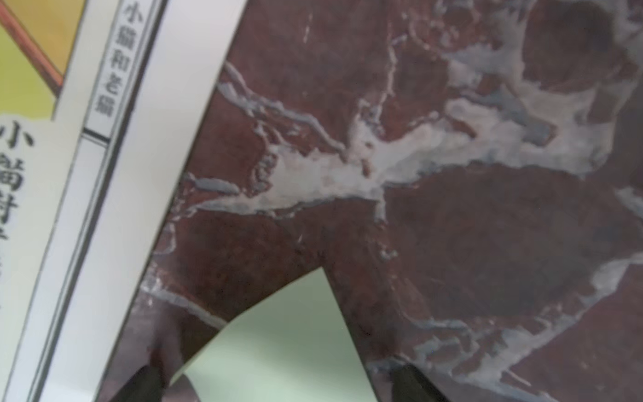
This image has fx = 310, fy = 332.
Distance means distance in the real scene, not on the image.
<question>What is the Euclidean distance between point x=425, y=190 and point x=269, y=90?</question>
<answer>1.9 inches.</answer>
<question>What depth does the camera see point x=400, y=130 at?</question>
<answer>3.4 inches.</answer>
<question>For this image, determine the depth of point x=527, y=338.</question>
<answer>4.3 inches.</answer>
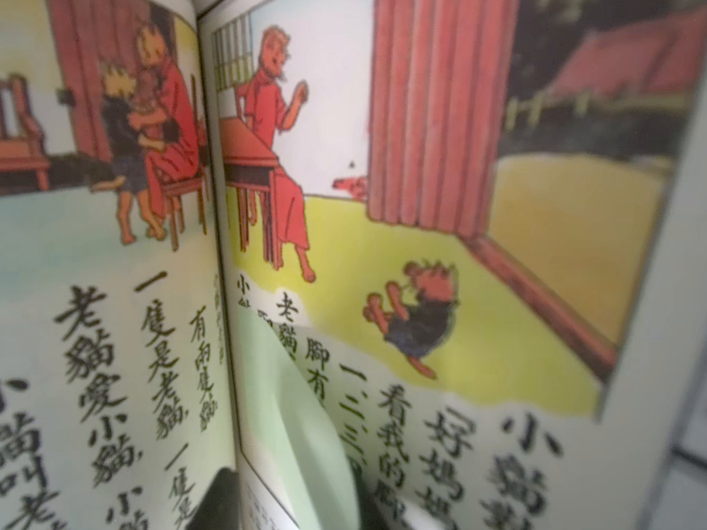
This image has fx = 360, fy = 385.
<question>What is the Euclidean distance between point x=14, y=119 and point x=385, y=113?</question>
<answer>2.6 inches.</answer>
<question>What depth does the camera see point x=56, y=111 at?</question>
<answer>2.3 inches.</answer>
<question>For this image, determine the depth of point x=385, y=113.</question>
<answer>2.6 inches.</answer>
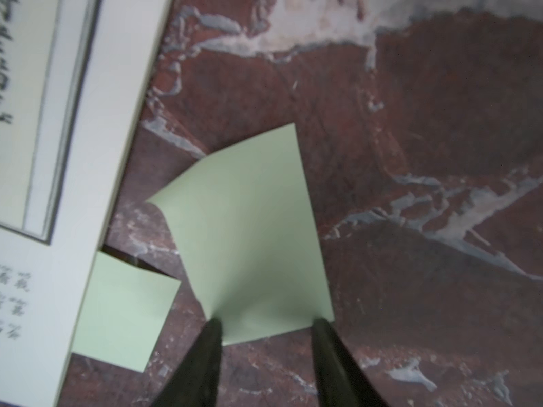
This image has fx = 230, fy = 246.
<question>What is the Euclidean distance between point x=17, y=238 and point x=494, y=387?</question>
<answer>8.3 inches.</answer>
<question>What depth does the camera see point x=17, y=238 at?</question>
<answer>3.2 inches.</answer>
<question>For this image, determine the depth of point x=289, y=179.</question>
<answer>3.1 inches.</answer>
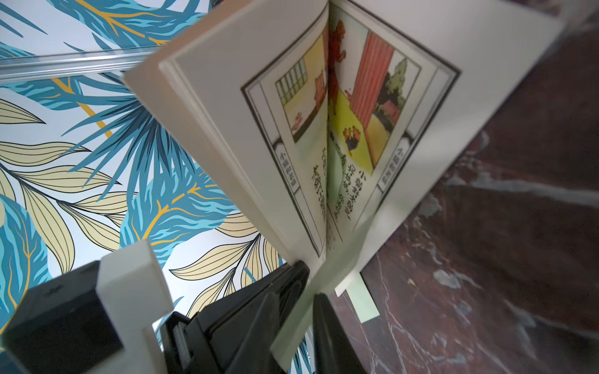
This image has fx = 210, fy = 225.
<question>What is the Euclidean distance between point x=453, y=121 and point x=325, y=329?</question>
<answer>3.2 inches.</answer>
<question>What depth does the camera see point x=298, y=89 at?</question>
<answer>3.9 inches.</answer>
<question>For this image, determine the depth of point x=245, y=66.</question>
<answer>3.0 inches.</answer>
